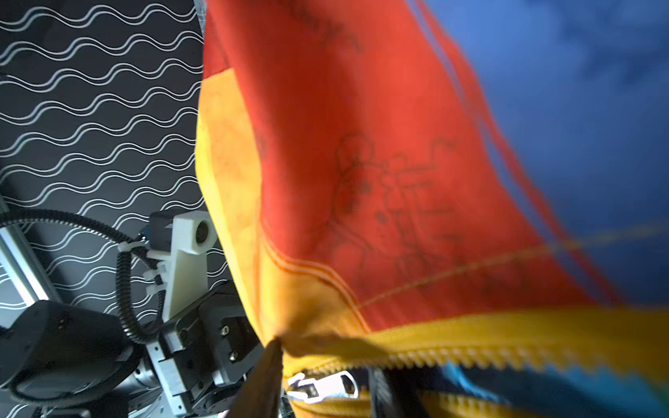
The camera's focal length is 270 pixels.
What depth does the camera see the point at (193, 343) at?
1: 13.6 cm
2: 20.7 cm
2
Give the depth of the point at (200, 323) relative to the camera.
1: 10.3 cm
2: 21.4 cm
2
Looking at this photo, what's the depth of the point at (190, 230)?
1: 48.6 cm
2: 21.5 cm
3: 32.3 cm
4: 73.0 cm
2
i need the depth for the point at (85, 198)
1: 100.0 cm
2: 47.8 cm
2
